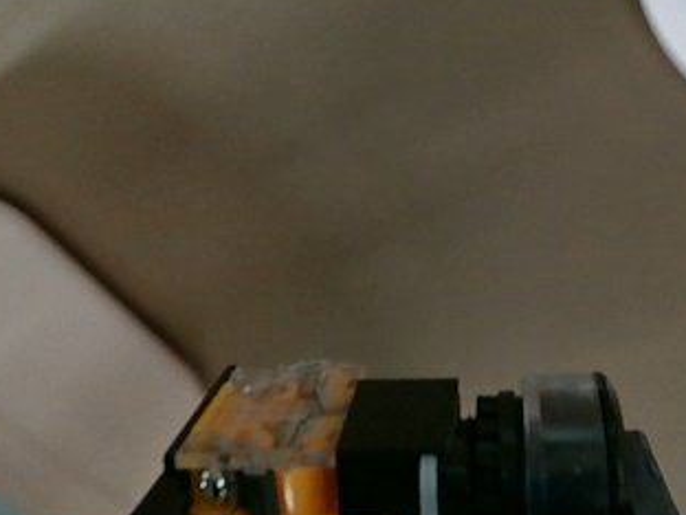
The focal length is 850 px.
Depth-wise, of the surface at (x=563, y=91) and the surface at (x=341, y=392), the nearer is the surface at (x=341, y=392).
In this image, the depth of the surface at (x=34, y=166) is roughly 42.8cm.
The depth of the surface at (x=625, y=355) is 40.3cm.
Relative to the camera, the surface at (x=370, y=102) sits at a depth of 35.7cm.
The straight-line distance between the surface at (x=563, y=91) and the surface at (x=341, y=392) is 22.3cm.
The surface at (x=478, y=469) is at a depth of 12.4cm.
